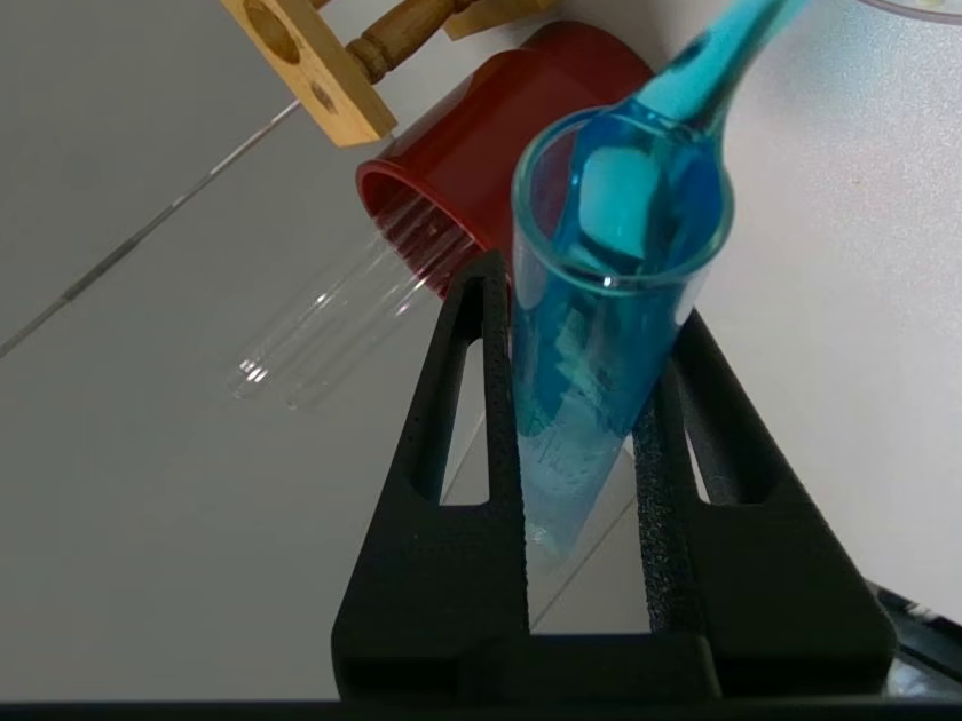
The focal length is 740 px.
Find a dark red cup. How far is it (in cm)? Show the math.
Location: (574, 70)
Opposite edges: (393, 246), (630, 49)
Size in the image = √((630 − 393)² + (246 − 49)²) = 308 px
Actual size ≈ 10.7 cm
Distance = focal length × actual size / size in the image = 740 × 10.7 / 308 = 25.7 cm
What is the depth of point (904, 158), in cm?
20.4
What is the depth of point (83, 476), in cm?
39.2
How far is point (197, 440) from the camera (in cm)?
42.0
